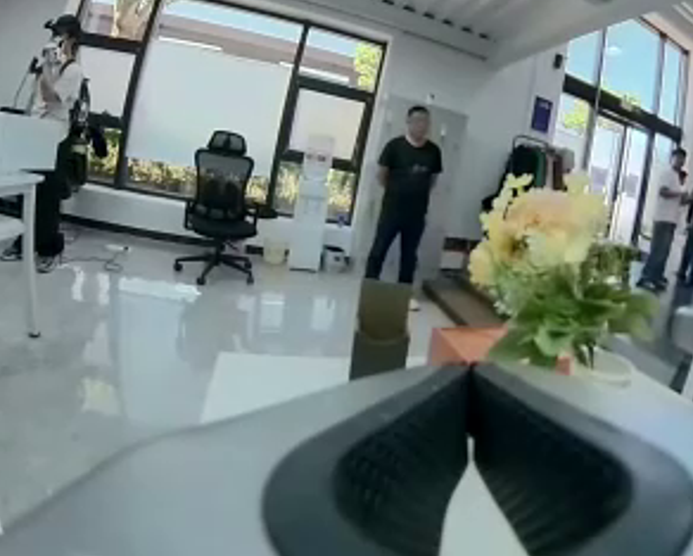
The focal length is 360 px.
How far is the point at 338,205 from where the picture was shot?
4057mm

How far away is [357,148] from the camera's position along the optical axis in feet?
12.702

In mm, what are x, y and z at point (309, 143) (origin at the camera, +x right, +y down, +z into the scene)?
(-383, -1219, 3250)

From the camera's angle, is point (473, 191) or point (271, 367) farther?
point (473, 191)

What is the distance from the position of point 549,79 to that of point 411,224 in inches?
116.88

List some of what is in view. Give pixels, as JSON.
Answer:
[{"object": "flowers", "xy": [551, 267]}]

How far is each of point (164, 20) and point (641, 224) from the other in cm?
717.3

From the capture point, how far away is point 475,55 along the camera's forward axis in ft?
11.129

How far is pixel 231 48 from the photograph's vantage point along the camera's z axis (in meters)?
3.395

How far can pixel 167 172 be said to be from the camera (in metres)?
3.738

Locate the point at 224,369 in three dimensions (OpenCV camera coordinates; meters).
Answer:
(-0.189, 0.142, 0.583)

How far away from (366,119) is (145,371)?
10.432ft

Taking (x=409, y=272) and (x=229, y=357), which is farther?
(x=409, y=272)

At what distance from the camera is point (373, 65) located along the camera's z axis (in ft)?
11.705

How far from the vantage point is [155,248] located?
3451 millimetres

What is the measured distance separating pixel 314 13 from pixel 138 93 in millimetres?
2059

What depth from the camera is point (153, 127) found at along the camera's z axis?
141.06 inches

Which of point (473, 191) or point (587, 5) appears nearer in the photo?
point (587, 5)
